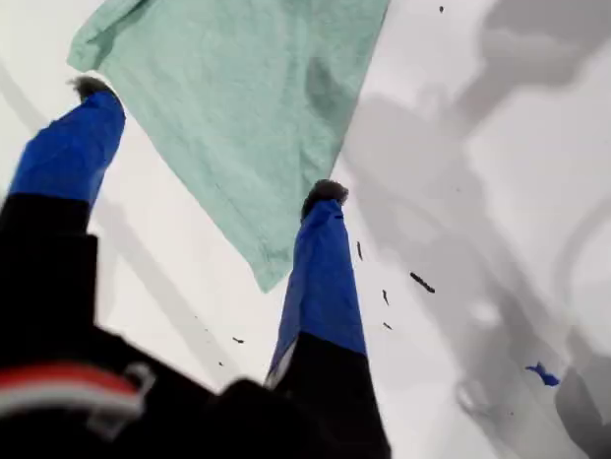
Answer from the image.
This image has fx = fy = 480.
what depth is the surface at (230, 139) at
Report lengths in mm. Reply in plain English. In this image, the depth of the surface at (230, 139) is roughly 317 mm.
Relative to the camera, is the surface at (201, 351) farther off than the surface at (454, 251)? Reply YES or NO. YES.
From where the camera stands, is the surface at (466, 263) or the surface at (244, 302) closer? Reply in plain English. Of the two, the surface at (466, 263) and the surface at (244, 302), the one nearest the camera is the surface at (466, 263).
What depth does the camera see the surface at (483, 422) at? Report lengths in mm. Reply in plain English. The surface at (483, 422) sits 256 mm from the camera.
